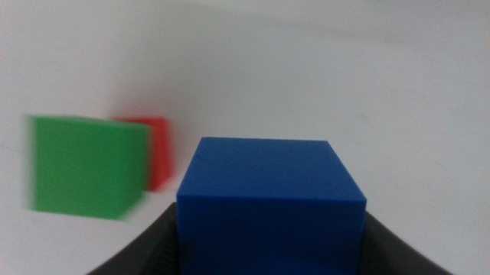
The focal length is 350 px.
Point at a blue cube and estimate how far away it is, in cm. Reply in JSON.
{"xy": [269, 200], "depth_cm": 9.5}
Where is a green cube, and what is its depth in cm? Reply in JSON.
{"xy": [84, 166], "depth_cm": 16.9}
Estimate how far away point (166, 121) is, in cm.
28.1
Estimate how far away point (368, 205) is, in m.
0.28
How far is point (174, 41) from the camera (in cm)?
27.6
